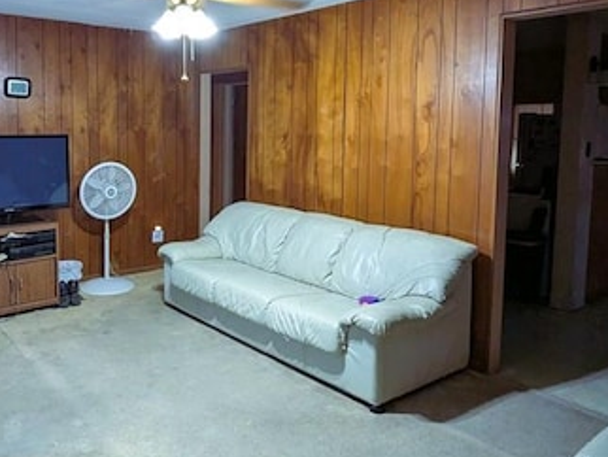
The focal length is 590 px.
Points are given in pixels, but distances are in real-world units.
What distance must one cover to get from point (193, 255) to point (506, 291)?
2.73 m

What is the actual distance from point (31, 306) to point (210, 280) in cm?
152

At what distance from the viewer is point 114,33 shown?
496cm

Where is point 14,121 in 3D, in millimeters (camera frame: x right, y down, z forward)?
(-2381, -874, 4502)

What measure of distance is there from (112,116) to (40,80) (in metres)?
0.72

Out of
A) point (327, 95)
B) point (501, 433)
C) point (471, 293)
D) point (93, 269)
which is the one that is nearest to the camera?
point (501, 433)

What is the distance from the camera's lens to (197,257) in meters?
4.45

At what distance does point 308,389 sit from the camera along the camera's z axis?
3.34m

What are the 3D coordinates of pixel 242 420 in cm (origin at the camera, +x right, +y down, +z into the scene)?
(-32, 92, 296)

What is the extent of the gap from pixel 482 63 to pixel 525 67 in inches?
91.2

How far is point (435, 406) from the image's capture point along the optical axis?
10.6 ft

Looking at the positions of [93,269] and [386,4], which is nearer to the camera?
[386,4]

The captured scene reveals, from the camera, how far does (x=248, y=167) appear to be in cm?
514

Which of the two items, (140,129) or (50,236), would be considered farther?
(140,129)

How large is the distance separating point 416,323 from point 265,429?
939mm

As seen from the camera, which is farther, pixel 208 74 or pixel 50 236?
pixel 208 74

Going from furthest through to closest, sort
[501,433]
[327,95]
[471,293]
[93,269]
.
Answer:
[93,269] > [327,95] > [471,293] > [501,433]

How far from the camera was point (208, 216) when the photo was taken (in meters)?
6.07

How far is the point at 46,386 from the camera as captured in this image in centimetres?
318

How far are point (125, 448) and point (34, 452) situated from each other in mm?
395

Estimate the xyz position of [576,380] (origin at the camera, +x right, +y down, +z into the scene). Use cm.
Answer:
(152, 84, 365)

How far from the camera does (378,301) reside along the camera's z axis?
11.5ft

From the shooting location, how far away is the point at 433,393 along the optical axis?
133 inches
